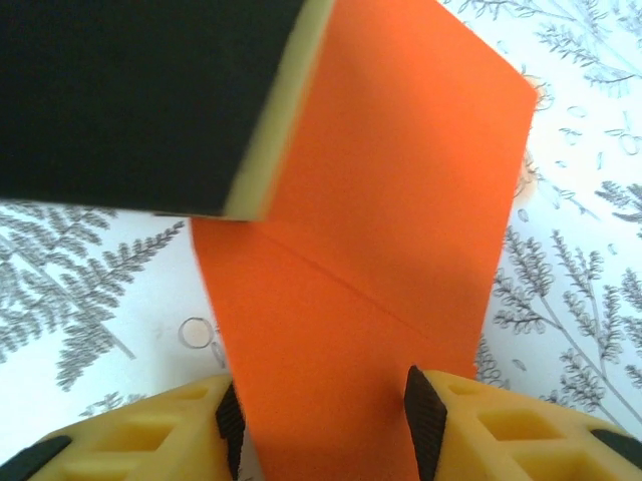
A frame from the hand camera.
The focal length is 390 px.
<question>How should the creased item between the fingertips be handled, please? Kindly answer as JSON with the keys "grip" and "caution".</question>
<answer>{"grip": "close the fingers gently on its opposite edges", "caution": "avoid squeezing hard, as it may bend along the crease, and watch for the dark object overlapping it"}</answer>
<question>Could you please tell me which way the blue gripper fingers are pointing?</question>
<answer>The fingers are yellow, and point inward.</answer>
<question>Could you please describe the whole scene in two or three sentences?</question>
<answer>A bright orange, flat-sided item with a crease across it lies on a white surface printed with dark fern-like leaves and small round shapes. A dark object with a pale yellowish edge covers part of it at the upper left. Two yellow gripper fingers with black tips reach in from the bottom of the view.</answer>
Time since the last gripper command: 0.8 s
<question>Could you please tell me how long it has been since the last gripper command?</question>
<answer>It has been 0.8 s since the last gripper command.</answer>
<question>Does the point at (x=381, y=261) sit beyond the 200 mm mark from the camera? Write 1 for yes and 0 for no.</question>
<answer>0</answer>
